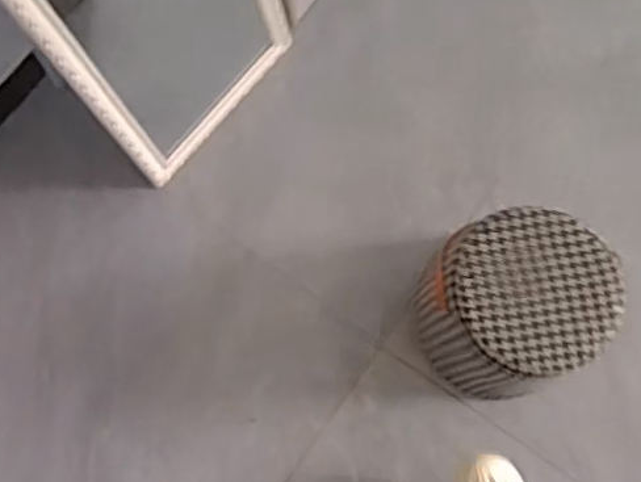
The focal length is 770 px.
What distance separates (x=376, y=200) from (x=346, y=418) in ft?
1.222

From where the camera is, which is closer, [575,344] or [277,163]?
[575,344]

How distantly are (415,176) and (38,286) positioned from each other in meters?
0.685

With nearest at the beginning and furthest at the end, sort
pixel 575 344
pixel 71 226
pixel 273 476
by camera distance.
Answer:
pixel 575 344 → pixel 273 476 → pixel 71 226

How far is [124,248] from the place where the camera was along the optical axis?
54.00 inches

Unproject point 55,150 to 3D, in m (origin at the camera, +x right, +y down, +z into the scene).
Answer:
(-0.495, -0.170, 1.458)

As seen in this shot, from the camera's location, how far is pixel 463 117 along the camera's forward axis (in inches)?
54.18

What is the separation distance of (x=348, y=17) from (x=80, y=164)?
0.579 meters

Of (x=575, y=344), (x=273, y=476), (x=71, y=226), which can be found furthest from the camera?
(x=71, y=226)

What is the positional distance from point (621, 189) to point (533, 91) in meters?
0.248

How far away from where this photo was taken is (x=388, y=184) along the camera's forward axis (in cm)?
134.6

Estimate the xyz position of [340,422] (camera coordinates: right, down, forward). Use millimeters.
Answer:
(34, 299, 1278)

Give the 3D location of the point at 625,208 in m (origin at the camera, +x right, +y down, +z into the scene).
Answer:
(0.538, -0.058, 1.347)

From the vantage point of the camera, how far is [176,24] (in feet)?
5.526

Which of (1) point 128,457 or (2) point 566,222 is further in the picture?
(1) point 128,457

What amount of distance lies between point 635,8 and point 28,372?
1.320 metres

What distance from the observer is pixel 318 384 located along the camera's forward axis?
129.1 cm

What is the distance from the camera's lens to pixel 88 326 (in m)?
1.348

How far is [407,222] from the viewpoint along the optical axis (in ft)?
4.348

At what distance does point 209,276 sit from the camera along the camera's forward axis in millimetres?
1346

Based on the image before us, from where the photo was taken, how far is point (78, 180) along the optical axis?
1.490 meters

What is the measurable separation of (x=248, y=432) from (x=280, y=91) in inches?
23.72
